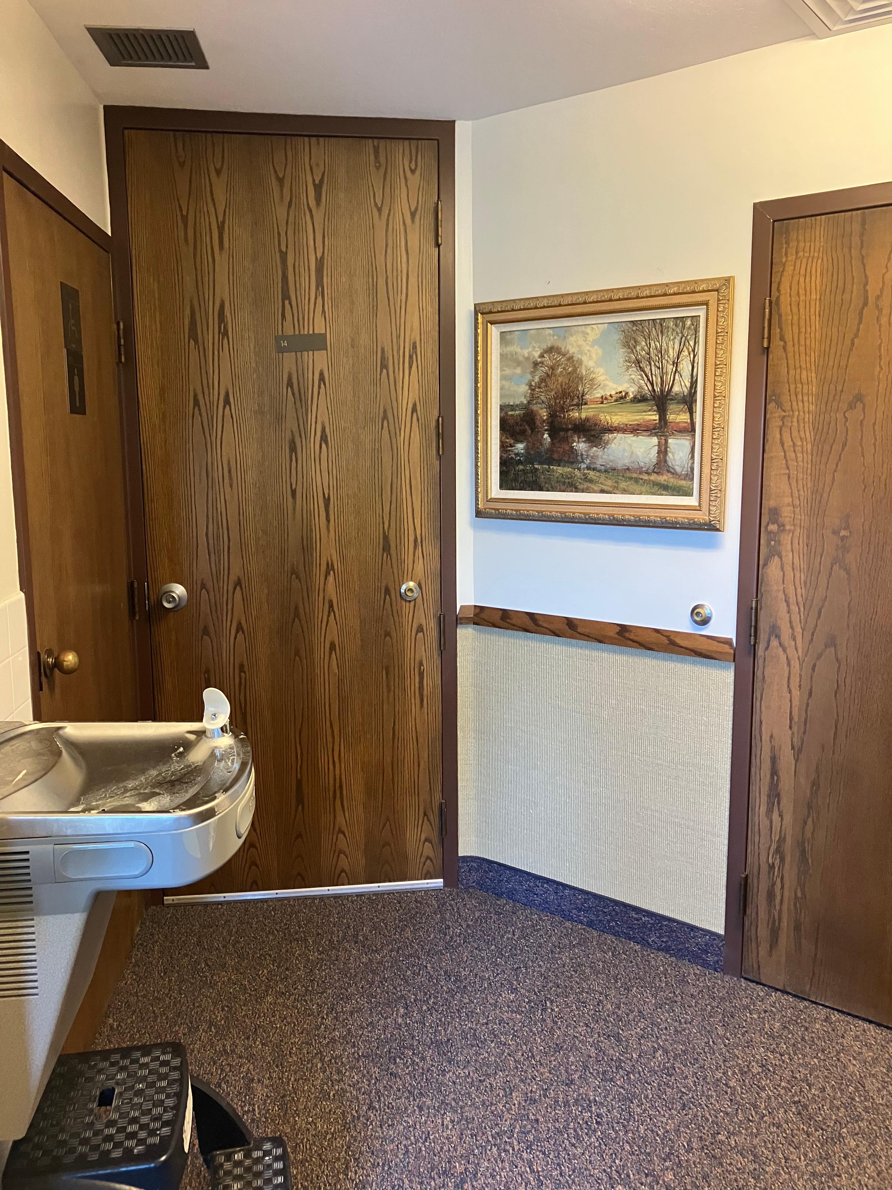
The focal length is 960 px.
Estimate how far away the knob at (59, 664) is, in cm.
212.8
